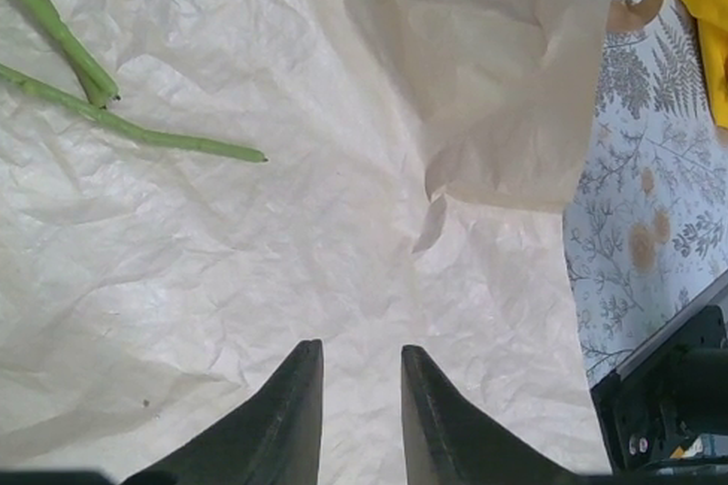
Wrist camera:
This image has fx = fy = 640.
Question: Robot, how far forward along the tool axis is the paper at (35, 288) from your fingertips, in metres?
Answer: Approximately 0.04 metres

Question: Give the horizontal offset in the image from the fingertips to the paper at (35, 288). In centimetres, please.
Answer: Left: 11 centimetres

